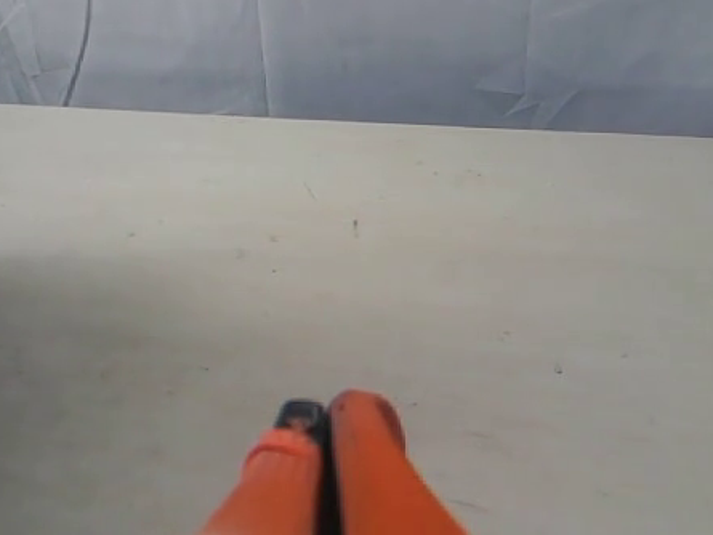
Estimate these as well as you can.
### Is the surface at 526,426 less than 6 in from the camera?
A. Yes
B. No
B. No

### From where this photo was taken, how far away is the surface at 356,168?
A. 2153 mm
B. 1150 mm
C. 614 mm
C. 614 mm

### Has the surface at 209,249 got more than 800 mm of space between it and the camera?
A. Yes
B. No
B. No

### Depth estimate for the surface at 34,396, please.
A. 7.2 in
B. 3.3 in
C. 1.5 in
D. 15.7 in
D. 15.7 in

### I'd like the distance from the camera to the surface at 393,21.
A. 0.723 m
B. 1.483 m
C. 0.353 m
A. 0.723 m

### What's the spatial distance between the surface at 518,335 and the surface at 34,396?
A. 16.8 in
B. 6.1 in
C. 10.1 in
C. 10.1 in

